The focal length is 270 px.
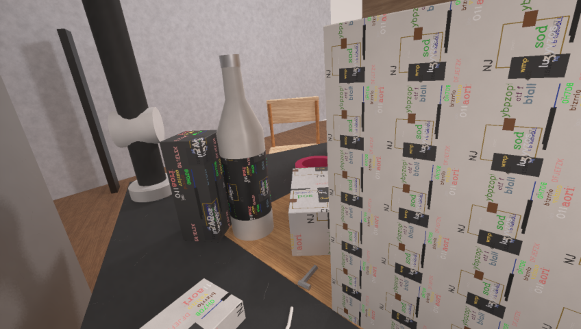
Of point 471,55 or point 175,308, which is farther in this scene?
point 175,308

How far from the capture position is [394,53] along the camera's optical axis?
0.628 ft

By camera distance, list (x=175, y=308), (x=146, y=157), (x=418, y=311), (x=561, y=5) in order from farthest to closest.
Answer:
(x=146, y=157)
(x=175, y=308)
(x=418, y=311)
(x=561, y=5)

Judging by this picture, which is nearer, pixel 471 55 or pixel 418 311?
pixel 471 55

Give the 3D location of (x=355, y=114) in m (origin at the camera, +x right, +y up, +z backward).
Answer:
(0.055, 0.042, -0.226)

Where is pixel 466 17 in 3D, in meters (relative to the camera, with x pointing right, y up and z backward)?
(0.103, 0.086, -0.159)

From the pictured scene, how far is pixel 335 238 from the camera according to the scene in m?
0.285

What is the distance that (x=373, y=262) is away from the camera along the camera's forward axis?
261 mm

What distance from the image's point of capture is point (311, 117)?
2.214m

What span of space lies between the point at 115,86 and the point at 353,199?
1.859ft

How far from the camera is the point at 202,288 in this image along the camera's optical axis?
13.24 inches

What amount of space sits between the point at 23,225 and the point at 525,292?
84.4 cm

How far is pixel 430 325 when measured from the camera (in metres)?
0.239

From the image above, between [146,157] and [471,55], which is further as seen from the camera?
[146,157]

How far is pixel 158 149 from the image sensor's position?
0.662 metres

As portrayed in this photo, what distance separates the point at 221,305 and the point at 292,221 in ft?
0.475

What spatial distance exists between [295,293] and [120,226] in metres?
0.405

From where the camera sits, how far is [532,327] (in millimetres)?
186

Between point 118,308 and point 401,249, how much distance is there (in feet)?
1.179

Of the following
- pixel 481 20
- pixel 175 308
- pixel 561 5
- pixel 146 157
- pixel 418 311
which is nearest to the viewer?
pixel 561 5

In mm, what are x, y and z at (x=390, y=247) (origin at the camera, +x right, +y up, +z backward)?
(90, -75, -242)

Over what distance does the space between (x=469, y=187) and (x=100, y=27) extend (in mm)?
660

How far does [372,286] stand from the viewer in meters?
0.271
